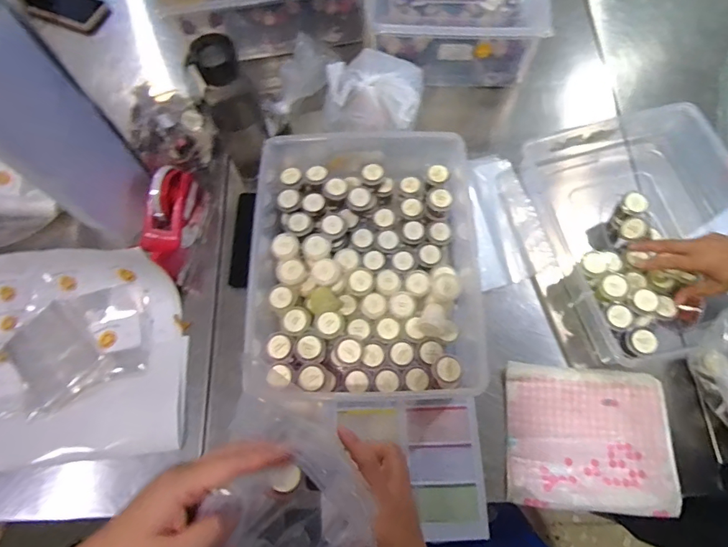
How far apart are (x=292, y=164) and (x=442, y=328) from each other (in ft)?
1.06

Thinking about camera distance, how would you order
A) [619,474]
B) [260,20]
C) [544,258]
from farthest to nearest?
[260,20]
[544,258]
[619,474]

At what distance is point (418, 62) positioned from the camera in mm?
762

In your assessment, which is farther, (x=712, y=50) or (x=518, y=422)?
(x=712, y=50)

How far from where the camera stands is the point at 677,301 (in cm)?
61.2

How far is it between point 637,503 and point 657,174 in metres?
0.49

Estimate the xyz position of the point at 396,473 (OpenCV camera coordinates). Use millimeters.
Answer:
(29, 181, 403)

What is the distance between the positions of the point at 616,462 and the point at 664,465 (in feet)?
0.19

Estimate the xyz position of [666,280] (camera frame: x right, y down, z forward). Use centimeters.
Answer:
(41.6, 1.0, 61.4)

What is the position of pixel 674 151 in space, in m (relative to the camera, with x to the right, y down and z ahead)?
(0.489, -0.193, 0.704)

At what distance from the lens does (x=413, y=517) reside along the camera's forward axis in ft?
1.29

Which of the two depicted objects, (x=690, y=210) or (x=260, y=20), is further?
(x=260, y=20)

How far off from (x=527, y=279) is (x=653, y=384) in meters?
0.21

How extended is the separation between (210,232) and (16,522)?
45.5cm

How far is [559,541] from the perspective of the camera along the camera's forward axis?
3.734 ft

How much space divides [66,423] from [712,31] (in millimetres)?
1233

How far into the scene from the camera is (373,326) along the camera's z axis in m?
0.62

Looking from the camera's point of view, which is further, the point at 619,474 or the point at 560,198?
the point at 560,198

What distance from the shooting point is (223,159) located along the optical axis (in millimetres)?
744

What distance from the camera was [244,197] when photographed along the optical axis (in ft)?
2.31

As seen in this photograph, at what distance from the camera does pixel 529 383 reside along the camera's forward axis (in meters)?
0.60

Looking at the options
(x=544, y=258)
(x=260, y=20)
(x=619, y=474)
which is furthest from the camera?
(x=260, y=20)

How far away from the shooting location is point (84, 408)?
0.60m
